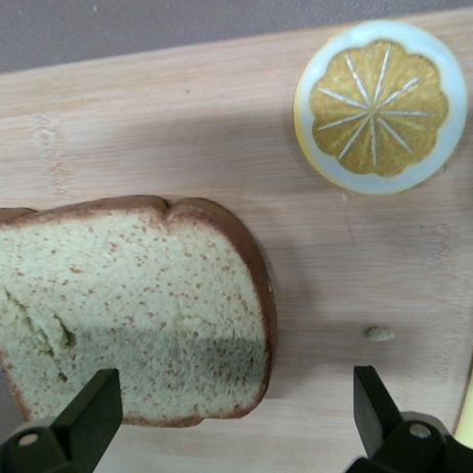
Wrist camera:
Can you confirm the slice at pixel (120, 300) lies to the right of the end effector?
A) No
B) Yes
A) No

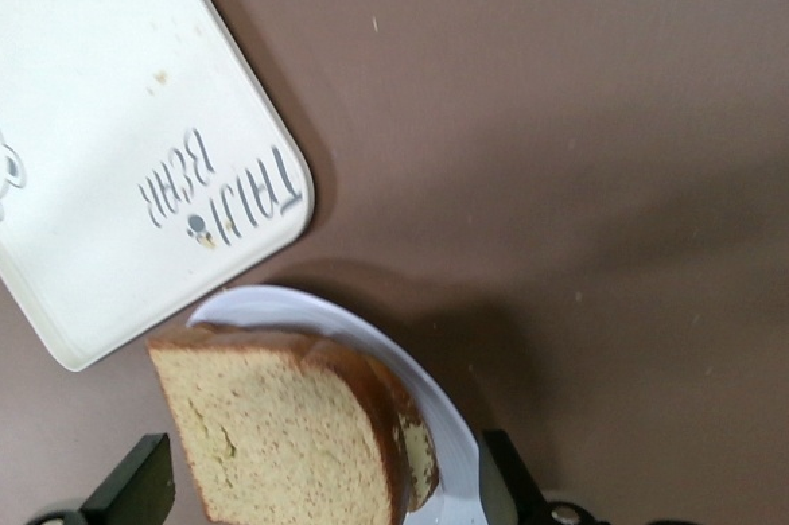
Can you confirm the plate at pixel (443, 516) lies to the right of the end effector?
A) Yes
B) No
A) Yes

